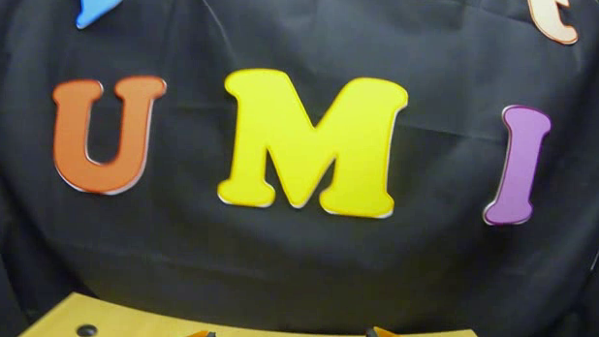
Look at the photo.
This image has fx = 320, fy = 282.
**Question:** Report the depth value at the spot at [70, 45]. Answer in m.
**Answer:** 0.516 m

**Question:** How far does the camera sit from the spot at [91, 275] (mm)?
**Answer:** 587 mm

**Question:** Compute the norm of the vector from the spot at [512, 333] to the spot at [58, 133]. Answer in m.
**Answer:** 1.335 m

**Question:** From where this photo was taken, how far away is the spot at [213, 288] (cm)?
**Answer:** 59.1 cm

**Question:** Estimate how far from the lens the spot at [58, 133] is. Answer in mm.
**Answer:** 542 mm

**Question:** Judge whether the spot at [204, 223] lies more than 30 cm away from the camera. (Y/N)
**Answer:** Y

